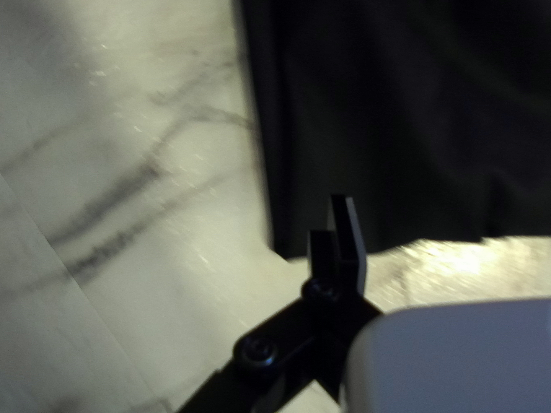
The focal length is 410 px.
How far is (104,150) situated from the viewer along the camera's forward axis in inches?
8.78

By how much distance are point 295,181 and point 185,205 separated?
6.3 centimetres

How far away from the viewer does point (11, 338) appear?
0.234m

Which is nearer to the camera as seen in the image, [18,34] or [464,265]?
[18,34]

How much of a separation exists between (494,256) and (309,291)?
9.65 inches

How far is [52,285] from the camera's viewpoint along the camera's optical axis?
0.233 m

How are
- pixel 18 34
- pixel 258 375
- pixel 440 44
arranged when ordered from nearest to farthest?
1. pixel 258 375
2. pixel 18 34
3. pixel 440 44

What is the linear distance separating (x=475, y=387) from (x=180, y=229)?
19.7 centimetres

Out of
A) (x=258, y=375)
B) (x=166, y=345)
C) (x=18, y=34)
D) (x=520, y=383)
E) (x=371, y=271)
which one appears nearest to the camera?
(x=520, y=383)

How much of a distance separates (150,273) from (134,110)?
9.1 cm

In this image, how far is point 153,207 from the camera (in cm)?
23.5

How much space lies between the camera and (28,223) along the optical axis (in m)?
0.223

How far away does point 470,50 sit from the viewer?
0.769 feet

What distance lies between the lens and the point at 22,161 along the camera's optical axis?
216 millimetres

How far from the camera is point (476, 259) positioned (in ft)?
0.967

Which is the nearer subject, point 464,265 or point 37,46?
point 37,46

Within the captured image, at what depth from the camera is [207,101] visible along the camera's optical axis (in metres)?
0.229

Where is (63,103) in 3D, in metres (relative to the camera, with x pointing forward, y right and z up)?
(0.214, -0.105, 0.051)

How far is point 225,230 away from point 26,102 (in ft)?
0.387

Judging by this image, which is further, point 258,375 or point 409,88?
point 409,88

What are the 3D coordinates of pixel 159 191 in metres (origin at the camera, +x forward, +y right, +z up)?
(0.234, -0.064, 0.008)

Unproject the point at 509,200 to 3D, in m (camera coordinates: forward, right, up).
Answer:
(0.241, 0.137, 0.003)

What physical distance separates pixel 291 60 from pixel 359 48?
3.7cm
